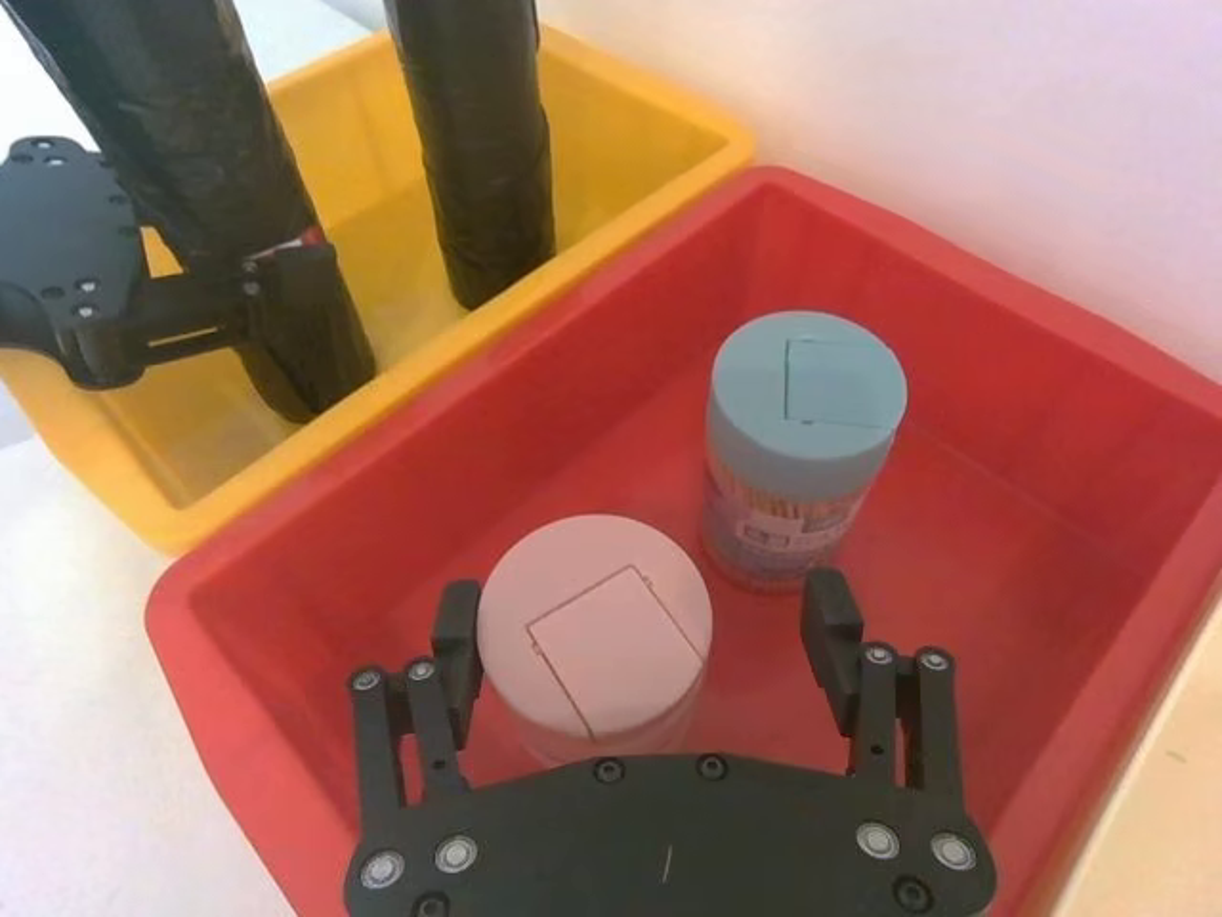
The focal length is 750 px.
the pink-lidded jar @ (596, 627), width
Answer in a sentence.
Side to side, the width of the pink-lidded jar @ (596, 627) is about 2.0 inches.
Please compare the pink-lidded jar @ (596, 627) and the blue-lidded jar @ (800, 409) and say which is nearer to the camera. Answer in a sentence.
Of the pink-lidded jar @ (596, 627) and the blue-lidded jar @ (800, 409), the lower depth value goes to the pink-lidded jar.
